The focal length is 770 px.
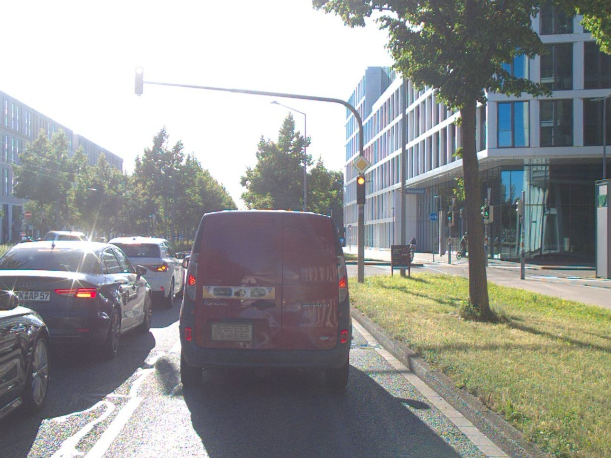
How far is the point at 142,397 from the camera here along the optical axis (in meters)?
7.21

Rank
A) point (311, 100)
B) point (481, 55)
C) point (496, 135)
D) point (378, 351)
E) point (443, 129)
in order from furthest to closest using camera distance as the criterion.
point (443, 129) → point (496, 135) → point (311, 100) → point (481, 55) → point (378, 351)

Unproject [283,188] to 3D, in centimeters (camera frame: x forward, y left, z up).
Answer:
(6716, 194, 339)

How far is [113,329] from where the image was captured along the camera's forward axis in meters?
9.23

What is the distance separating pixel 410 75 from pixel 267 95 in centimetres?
975

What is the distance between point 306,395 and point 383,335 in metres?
4.56

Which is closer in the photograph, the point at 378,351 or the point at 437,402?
the point at 437,402

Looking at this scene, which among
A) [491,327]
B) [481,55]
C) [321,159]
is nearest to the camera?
[491,327]

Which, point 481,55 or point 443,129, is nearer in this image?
point 481,55

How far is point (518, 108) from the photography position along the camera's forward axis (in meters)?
50.0

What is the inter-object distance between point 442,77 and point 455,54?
71 cm

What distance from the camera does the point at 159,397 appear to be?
24.1 ft

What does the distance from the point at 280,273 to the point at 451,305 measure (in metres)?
9.79

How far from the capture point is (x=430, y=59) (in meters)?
14.7

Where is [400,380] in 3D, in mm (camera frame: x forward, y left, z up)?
(8590, -1062, -1611)

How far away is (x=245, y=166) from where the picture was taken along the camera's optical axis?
230 ft

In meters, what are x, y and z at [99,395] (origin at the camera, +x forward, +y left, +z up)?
(7.32, 1.99, -1.53)

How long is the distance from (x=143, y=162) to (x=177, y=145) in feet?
11.7

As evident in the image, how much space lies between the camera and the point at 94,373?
848 centimetres

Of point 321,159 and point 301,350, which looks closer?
point 301,350

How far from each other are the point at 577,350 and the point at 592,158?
44.2 m

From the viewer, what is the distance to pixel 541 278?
31.5 metres

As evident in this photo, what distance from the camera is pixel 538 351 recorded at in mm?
9640
